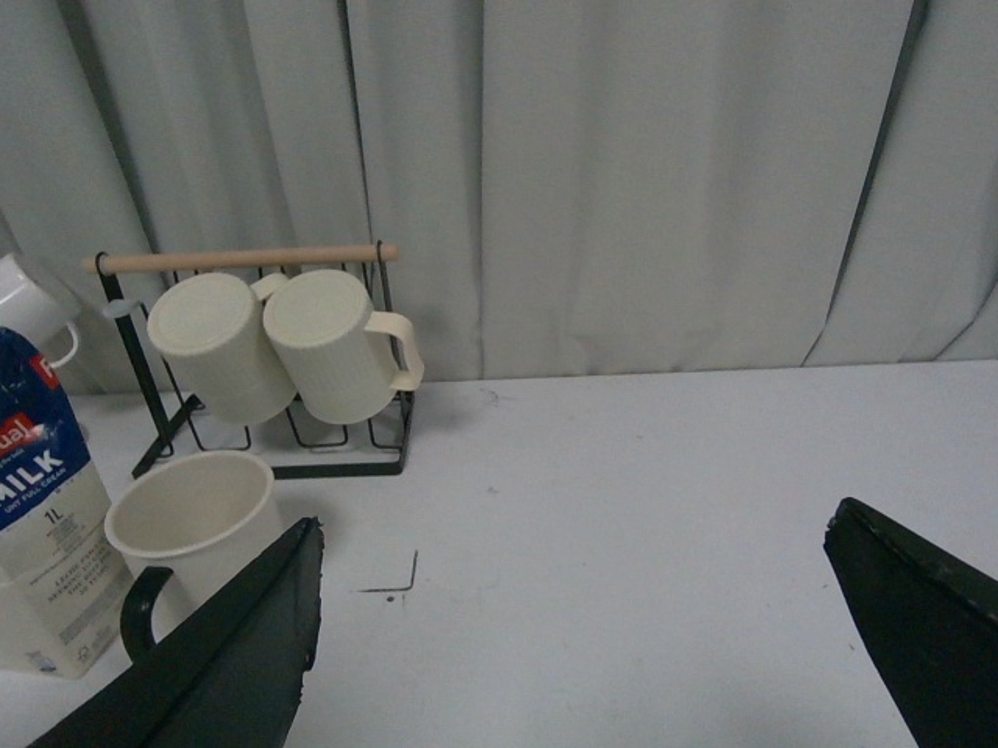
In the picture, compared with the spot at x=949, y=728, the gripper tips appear higher.
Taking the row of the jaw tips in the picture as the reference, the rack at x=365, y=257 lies above it.
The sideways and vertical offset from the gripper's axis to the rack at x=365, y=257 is 4 inches to the left and 4 inches down.
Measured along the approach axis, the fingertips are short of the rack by 15 inches.
